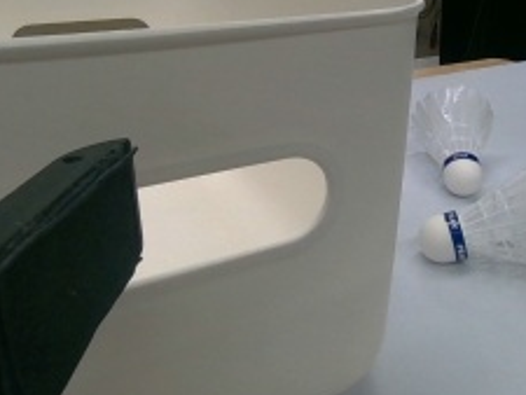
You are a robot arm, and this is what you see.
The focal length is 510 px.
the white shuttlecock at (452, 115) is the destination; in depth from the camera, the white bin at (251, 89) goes farther
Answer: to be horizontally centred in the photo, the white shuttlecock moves left.
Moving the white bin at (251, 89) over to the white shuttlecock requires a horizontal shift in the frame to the right.
